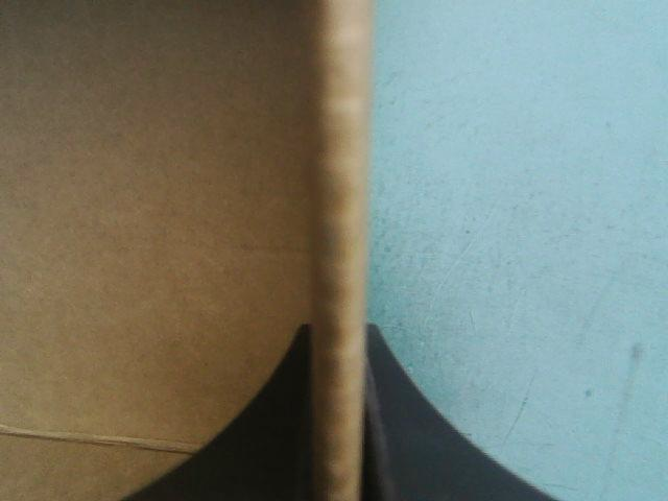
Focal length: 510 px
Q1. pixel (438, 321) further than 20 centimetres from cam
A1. yes

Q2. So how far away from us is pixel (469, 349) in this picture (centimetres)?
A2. 31.6 centimetres

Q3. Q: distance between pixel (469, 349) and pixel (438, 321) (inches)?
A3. 0.9 inches

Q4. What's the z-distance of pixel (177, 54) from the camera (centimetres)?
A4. 15.2 centimetres

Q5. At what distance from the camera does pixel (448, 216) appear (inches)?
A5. 13.3 inches

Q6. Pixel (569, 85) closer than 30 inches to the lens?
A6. yes

